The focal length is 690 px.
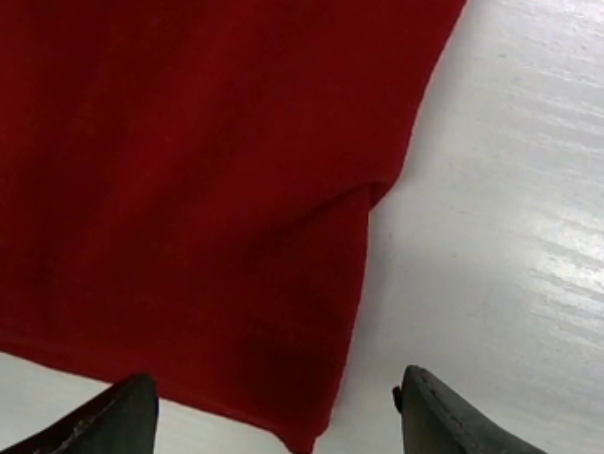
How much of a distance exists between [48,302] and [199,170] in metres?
0.056

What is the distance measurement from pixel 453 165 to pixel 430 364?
53 millimetres

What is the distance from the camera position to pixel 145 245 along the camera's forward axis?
0.173m

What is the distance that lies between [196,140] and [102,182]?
0.086 feet

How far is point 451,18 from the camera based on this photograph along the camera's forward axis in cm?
14.9

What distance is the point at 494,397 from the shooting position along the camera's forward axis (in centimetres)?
17.8

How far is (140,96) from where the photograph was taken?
6.37 inches

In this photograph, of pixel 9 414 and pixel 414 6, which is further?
pixel 9 414

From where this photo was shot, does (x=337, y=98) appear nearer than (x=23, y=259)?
Yes

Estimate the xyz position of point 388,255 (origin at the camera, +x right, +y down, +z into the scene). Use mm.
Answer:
(21, 7, 172)

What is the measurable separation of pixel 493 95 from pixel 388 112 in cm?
2.4

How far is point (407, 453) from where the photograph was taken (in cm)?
14.1

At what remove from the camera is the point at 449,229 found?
0.550 feet

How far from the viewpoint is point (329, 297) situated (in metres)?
0.172

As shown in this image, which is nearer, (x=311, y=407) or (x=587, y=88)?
(x=587, y=88)

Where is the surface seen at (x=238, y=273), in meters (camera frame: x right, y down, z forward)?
(-0.016, 0.012, 0.172)

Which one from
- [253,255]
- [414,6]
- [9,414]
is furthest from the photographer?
[9,414]

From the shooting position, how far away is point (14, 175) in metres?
0.169

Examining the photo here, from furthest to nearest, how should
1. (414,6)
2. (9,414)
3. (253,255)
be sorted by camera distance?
1. (9,414)
2. (253,255)
3. (414,6)

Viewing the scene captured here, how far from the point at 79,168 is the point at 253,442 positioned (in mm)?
91

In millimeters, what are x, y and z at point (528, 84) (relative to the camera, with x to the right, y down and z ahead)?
(50, -31, 155)

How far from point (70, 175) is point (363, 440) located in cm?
10.5

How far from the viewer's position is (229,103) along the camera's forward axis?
16.0 centimetres
